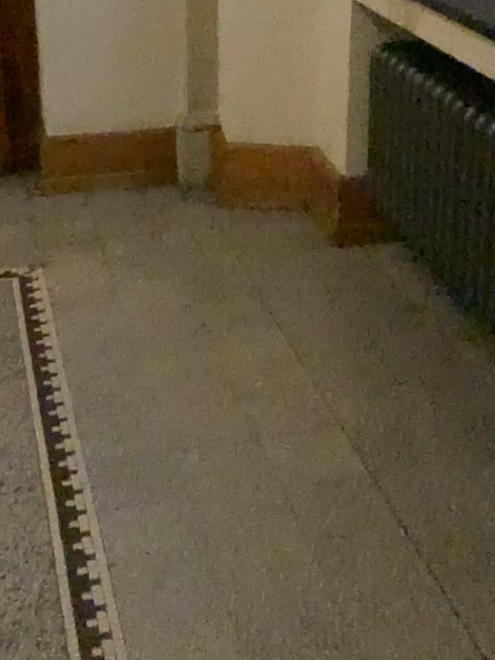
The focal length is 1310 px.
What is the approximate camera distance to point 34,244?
4123mm

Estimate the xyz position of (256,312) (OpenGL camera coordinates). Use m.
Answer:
(0.02, 0.05, -3.64)

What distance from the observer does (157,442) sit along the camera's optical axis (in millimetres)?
2970

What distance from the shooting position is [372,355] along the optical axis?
134 inches

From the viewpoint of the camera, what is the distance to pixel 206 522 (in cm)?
268

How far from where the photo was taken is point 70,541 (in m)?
2.62

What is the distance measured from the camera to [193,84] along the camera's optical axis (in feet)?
14.8

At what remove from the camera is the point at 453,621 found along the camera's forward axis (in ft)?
7.84

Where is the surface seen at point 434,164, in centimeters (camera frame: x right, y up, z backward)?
(49, 43, -343)

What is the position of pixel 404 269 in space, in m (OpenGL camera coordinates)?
(0.46, 0.18, -3.91)

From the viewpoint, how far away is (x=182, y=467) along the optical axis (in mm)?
2874

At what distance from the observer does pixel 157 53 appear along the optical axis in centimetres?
449
